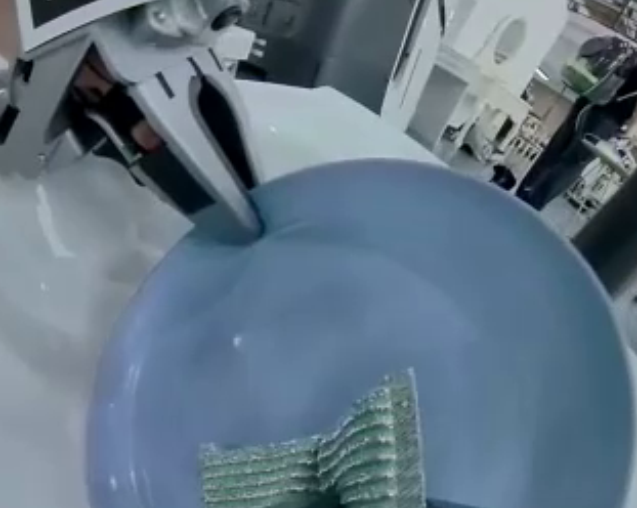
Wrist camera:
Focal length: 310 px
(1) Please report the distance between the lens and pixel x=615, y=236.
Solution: 0.4 ft
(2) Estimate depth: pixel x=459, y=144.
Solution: 9.4 ft
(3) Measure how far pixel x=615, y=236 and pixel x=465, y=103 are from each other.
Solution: 10.2 ft
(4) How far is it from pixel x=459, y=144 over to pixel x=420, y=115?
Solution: 2.0 ft
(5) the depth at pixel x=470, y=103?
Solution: 8.6 ft
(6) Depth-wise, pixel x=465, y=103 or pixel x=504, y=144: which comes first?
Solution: pixel x=465, y=103
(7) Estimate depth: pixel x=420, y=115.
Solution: 8.3 ft
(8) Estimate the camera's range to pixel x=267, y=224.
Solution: 0.6 ft
